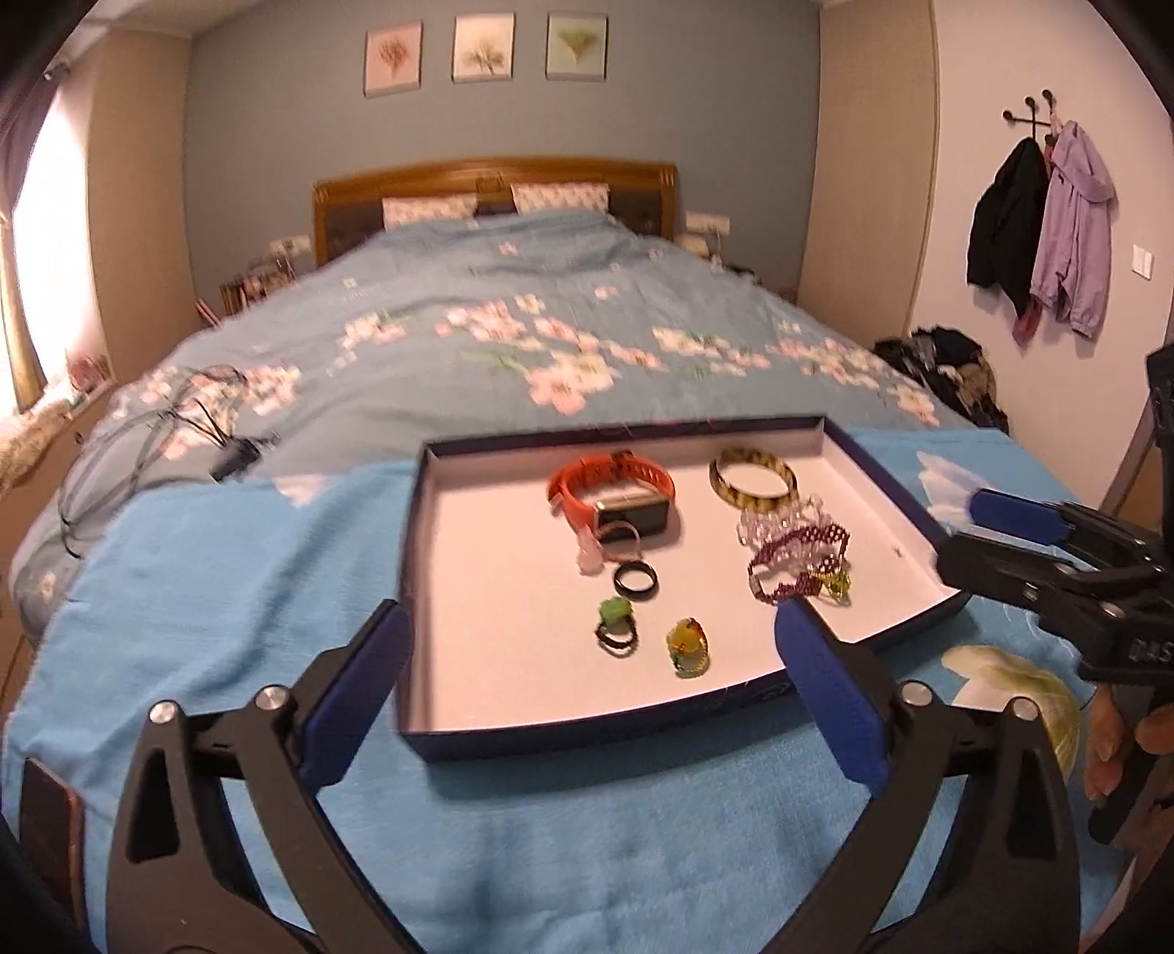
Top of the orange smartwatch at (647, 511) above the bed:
2 centimetres
